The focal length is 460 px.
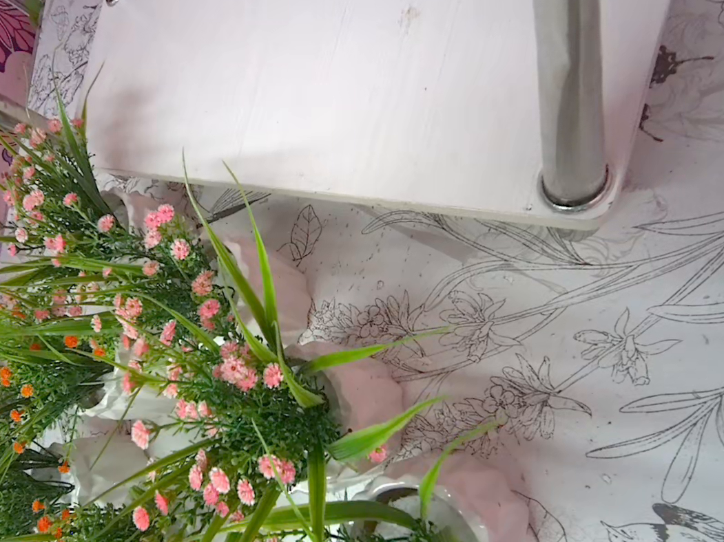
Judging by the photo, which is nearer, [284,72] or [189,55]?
[284,72]

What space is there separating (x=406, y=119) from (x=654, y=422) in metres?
0.208

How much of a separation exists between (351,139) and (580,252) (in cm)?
15.3

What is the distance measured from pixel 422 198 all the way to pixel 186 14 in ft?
0.966

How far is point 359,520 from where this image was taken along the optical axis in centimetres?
20.8

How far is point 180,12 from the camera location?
1.384ft

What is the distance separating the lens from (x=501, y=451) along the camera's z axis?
0.299 m

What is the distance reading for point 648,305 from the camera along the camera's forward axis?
28.8 centimetres

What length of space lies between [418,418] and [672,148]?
0.672 ft

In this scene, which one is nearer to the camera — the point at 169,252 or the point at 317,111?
the point at 169,252

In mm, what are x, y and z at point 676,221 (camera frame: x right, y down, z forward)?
(166, -23, 292)

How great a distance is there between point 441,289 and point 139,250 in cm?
20.2

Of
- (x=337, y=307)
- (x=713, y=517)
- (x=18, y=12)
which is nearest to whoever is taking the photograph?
(x=713, y=517)

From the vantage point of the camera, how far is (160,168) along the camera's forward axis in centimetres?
39.2

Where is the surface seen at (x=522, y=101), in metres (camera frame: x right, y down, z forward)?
(0.080, -0.082, 0.273)

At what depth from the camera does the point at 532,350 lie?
1.002 ft

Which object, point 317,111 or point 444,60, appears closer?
point 444,60

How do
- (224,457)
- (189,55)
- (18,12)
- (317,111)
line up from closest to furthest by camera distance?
(224,457)
(317,111)
(189,55)
(18,12)

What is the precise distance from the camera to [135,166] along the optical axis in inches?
16.09

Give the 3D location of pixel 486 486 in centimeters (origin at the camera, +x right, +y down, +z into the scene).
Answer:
(6.4, 10.8, 25.7)

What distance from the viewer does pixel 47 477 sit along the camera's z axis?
36.2cm

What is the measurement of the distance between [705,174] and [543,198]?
0.098 meters

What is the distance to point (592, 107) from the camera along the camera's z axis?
0.182 m
